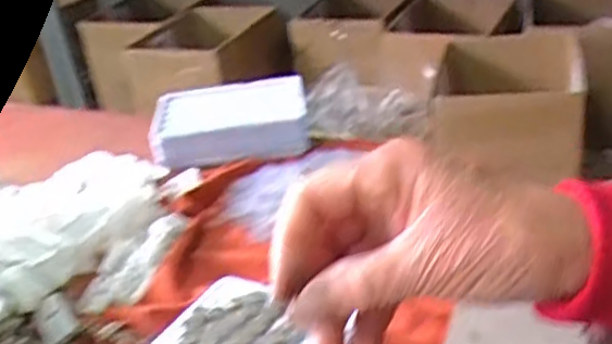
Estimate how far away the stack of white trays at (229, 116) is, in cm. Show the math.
Endpoints: (148, 133), (306, 114)
Real size ≈ 14.4 cm
Apparent size = √((306 − 148)² + (133 − 114)²) = 159 px
Focal length ≈ 680 px
Depth = focal length × real size ÷ apparent size = 680 × 14.4 ÷ 159 = 61.6 cm
